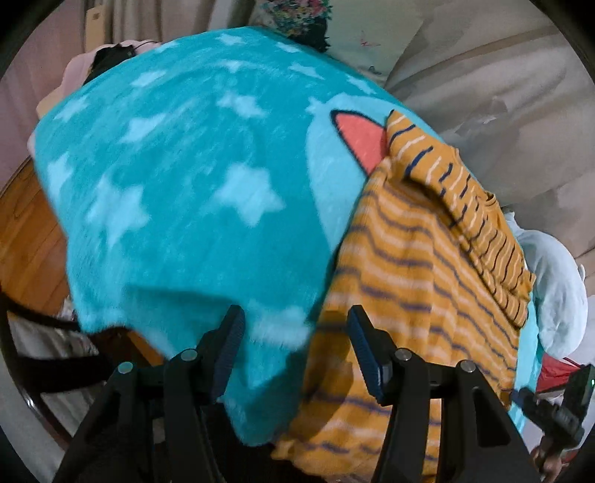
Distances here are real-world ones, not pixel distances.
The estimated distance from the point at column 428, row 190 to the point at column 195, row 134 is 255 mm.
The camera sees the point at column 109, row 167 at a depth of 135 mm.
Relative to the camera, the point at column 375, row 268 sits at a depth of 171 mm.
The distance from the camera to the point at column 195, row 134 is 173 mm.
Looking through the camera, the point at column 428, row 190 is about 229 mm away.
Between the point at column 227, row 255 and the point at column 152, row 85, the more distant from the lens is the point at column 152, row 85.
